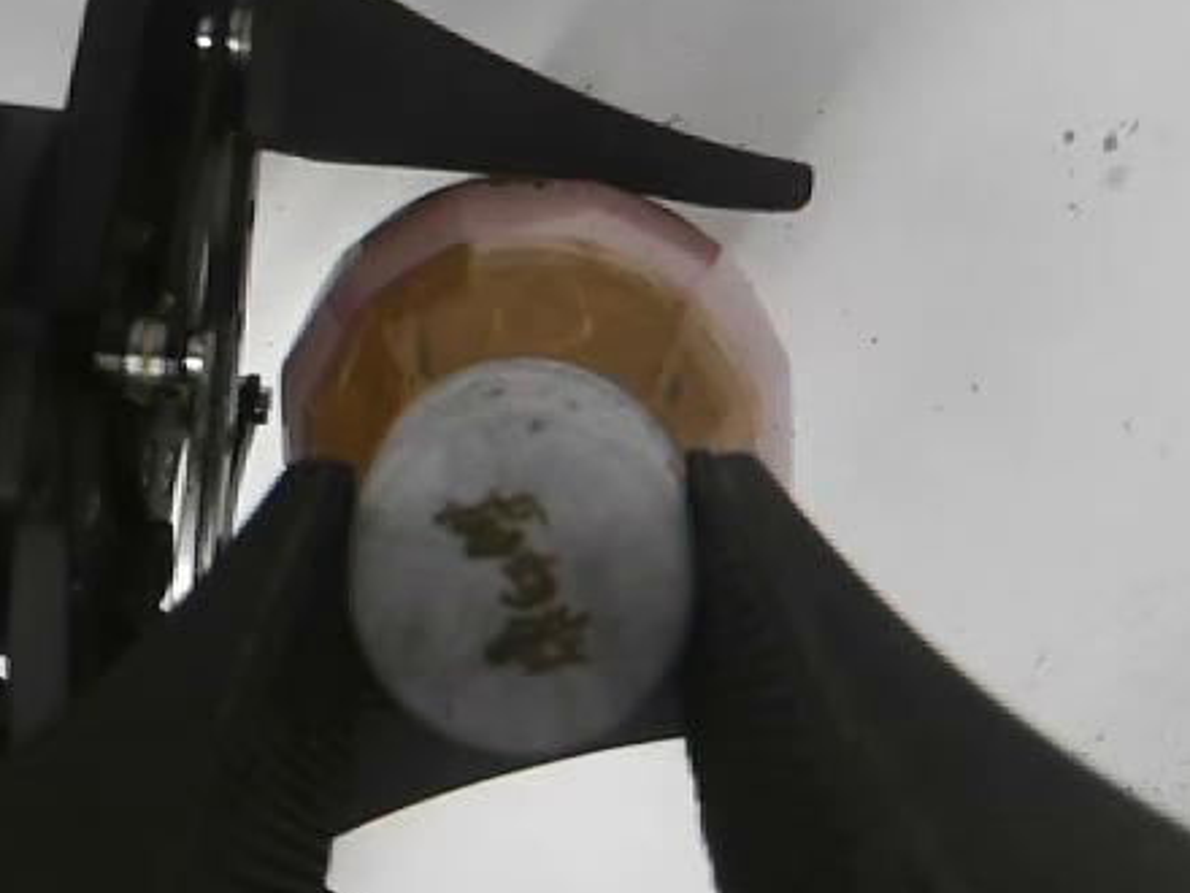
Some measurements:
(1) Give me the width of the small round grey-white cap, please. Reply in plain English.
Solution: I'd say 2.8 centimeters.
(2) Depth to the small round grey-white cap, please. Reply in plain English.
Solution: That's 10.5 centimeters.
